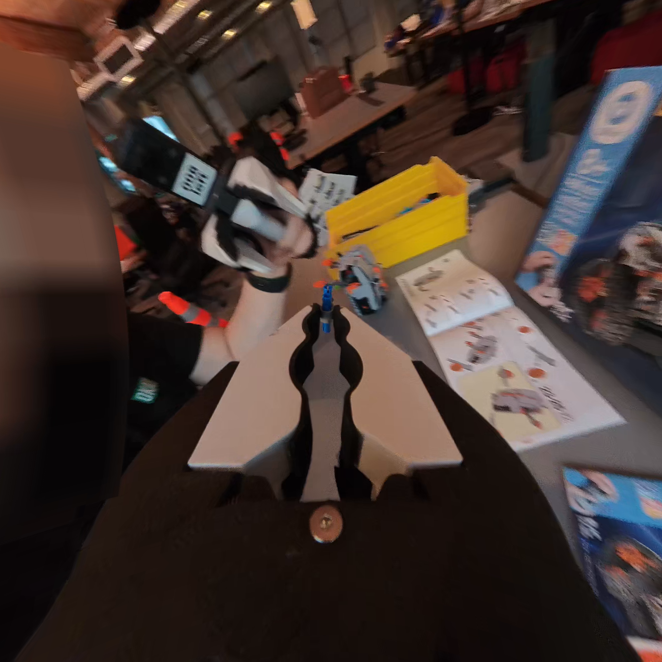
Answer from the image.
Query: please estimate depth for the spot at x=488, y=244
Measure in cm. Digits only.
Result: 51.1
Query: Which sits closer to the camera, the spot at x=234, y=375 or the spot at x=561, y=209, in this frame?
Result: spot at x=234, y=375
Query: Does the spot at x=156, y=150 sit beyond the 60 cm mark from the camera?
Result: no
